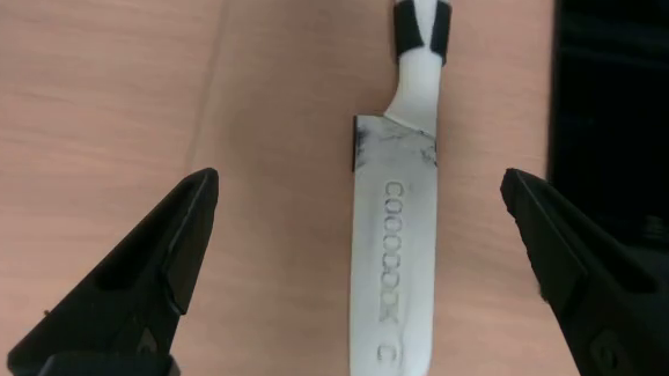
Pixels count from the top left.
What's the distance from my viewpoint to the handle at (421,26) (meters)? roughly 0.223 m
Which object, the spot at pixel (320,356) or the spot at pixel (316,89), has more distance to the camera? the spot at pixel (316,89)
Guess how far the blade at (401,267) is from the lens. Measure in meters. roughly 0.199 m
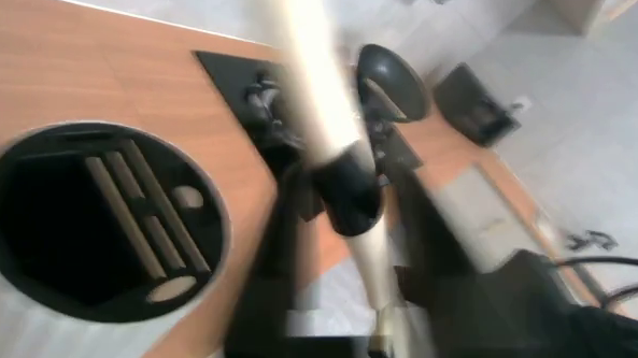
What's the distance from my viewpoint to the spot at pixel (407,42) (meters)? roughly 1.309 m
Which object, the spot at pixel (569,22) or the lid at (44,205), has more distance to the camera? the spot at pixel (569,22)
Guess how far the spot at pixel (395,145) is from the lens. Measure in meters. roughly 1.049 m
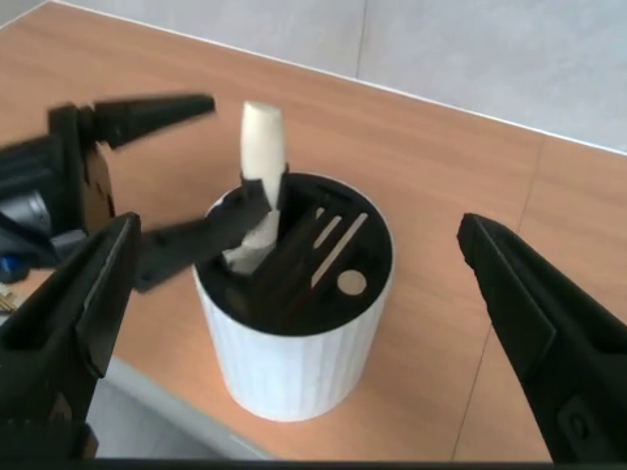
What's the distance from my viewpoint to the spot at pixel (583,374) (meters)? roughly 0.088 m
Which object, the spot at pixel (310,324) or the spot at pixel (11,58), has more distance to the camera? the spot at pixel (11,58)
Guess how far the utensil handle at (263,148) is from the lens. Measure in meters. roughly 0.277 m
